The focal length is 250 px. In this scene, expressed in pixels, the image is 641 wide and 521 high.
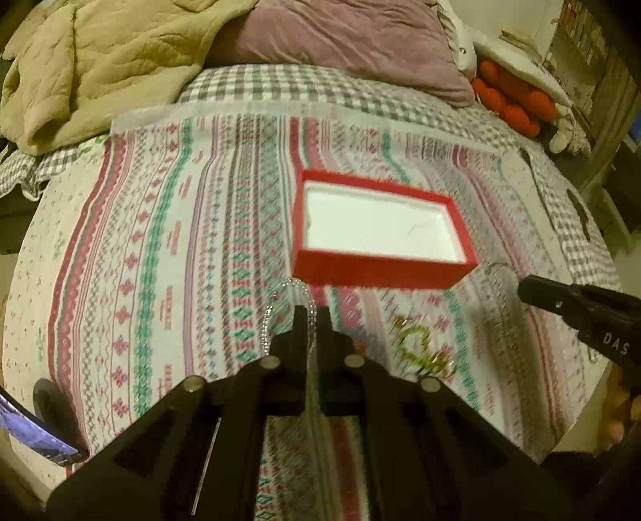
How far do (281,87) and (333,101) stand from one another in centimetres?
9.3

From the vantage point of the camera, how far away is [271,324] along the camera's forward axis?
0.195 metres

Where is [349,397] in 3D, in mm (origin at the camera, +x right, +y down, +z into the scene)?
(13, 46, 67)

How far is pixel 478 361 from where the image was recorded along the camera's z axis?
0.665 feet

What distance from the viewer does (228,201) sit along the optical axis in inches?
10.07

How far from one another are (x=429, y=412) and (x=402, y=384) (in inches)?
0.60

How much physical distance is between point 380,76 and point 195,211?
0.574 meters

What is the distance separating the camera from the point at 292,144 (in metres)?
0.339

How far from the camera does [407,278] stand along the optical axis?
216 millimetres

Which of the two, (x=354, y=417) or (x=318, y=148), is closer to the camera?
(x=354, y=417)

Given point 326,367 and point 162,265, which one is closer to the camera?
point 326,367

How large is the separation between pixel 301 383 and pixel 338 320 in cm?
14.3

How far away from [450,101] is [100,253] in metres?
0.900

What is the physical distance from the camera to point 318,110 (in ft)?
1.095

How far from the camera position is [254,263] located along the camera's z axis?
0.221 metres

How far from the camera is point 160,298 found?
18.9 cm

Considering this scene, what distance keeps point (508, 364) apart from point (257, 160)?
0.409m

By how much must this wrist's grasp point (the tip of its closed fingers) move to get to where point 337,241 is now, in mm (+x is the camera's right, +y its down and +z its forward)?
(24, -45, 82)

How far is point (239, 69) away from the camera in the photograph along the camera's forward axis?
1.270 feet

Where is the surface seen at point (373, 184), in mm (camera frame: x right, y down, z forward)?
(65, -70, 239)

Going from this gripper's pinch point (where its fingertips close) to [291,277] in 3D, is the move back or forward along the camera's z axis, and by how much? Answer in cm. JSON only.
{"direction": "forward", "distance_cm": 8.8}

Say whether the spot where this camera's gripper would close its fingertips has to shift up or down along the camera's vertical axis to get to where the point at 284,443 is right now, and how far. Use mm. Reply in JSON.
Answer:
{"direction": "down", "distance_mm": 110}

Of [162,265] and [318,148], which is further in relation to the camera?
[318,148]

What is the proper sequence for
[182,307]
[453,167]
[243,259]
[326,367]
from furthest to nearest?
[453,167], [243,259], [182,307], [326,367]

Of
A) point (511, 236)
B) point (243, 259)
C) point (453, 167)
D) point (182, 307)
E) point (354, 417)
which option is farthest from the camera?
point (453, 167)

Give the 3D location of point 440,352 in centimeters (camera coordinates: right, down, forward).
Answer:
(12.9, 9.9, 20.6)

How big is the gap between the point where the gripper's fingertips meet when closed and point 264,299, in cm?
8.4
